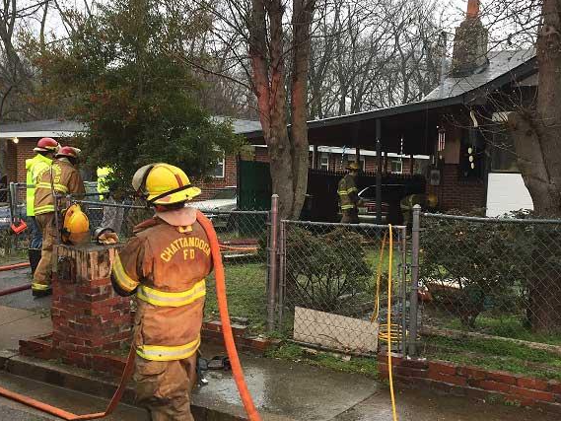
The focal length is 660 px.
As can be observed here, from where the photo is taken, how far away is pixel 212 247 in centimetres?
378

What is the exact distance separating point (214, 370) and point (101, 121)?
4924 millimetres

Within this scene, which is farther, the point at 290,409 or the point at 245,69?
the point at 245,69

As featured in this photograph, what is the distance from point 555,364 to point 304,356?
6.55ft

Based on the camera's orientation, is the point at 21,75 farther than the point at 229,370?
Yes

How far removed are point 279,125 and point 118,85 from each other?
2755 mm

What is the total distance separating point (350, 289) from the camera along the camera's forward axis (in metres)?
5.88

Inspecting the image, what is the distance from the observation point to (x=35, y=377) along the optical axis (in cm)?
563

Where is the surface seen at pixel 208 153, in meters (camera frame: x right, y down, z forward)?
(-1.04, -0.83, 9.54)

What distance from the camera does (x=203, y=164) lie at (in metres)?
9.59

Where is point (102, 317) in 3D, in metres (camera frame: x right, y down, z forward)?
(-1.48, 0.89, 5.43)

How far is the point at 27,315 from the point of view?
7.42 m

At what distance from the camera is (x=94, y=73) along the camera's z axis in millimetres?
9205

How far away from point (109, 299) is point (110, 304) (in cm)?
4

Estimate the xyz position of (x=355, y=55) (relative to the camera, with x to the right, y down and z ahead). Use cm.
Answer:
(411, -849, 3632)

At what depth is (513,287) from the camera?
5.44 meters

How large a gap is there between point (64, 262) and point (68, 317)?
19.4 inches

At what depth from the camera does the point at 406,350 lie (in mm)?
5190

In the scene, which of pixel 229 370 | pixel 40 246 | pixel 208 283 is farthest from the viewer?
pixel 40 246

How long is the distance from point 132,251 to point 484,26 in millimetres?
4297

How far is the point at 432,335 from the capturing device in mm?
5515

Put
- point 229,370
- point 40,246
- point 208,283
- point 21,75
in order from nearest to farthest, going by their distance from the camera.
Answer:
point 229,370 → point 208,283 → point 40,246 → point 21,75

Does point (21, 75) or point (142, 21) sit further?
point (21, 75)
